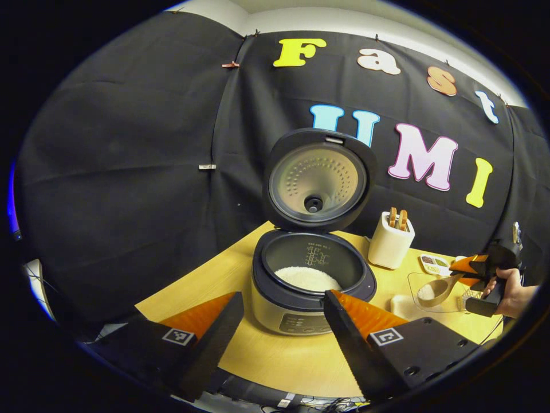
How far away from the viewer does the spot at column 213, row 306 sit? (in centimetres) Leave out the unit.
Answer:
11.1
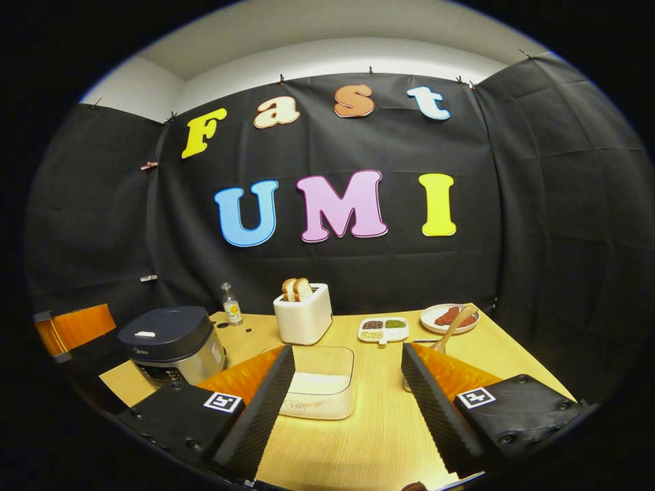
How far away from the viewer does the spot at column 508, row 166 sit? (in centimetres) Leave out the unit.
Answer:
73.0
